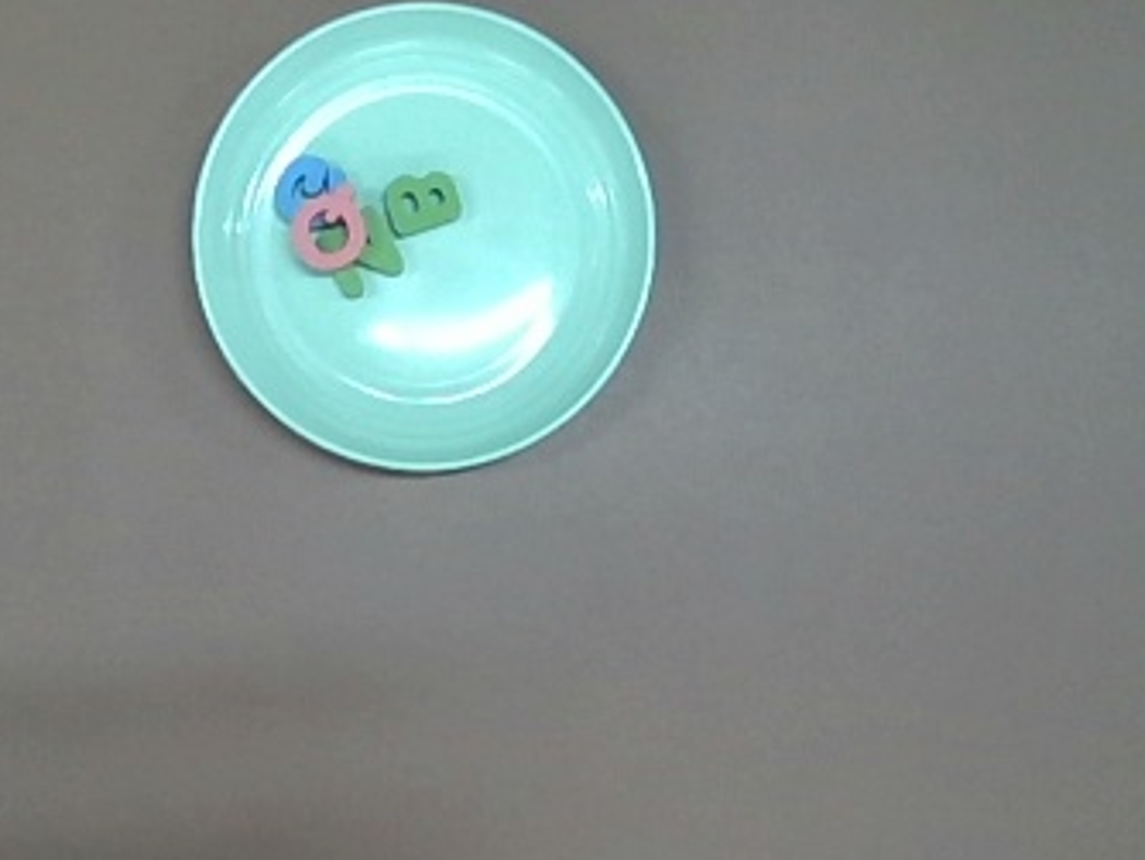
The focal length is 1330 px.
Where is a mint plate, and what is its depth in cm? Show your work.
Pixel: (502, 371)
Opposite edges: (423, 5), (423, 474)
Span in pixels = 474 - 5 = 469 px
True span ≈ 20.0 cm
Depth = focal length · true span / span in pixels = 1330 · 20.0 / 469 = 56.7 cm
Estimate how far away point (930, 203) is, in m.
0.588
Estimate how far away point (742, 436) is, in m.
0.596
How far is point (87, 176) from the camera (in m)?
0.589
